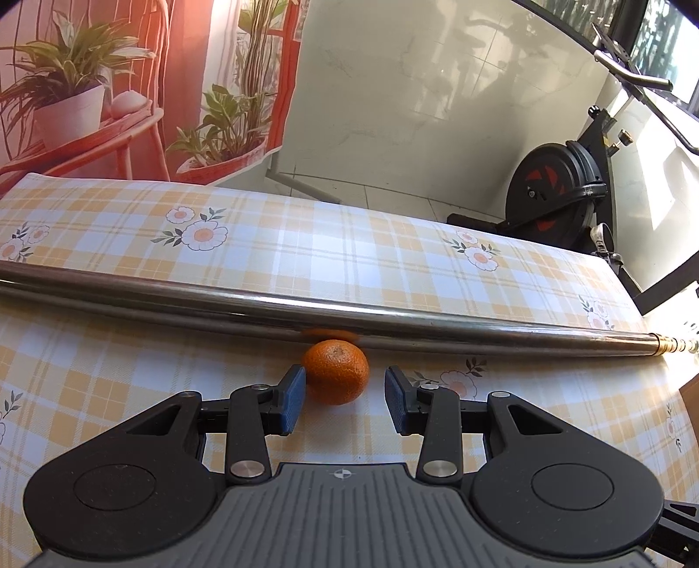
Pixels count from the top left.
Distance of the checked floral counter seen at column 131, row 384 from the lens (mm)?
156 millimeters

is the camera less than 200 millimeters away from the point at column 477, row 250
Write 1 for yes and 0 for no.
0

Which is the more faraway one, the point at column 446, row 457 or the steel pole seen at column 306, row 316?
the steel pole seen at column 306, row 316

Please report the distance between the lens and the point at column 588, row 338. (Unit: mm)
233 millimeters

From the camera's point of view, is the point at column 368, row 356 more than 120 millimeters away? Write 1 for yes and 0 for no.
1

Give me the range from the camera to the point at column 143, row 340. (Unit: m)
0.176 meters

